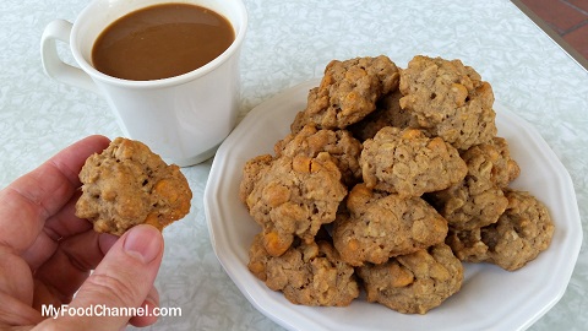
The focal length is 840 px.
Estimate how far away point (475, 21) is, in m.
0.557
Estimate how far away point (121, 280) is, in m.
0.343
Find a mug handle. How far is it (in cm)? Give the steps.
Location: (56, 63)
Edge pixels: (47, 25), (98, 93)
Size in the image = √((98 − 47)² + (93 − 25)²) = 85 px
True size ≈ 4.4 cm
Distance from the camera = focal length × true size / size in the image = 840 × 4.4 / 85 = 43.5 cm
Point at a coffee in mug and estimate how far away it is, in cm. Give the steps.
Location: (162, 42)
Edge pixels: (92, 55), (232, 27)
Size in the image = √((232 − 92)² + (55 − 27)²) = 143 px
True size ≈ 7.1 cm
Distance from the camera = focal length × true size / size in the image = 840 × 7.1 / 143 = 41.7 cm
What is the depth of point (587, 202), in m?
0.444
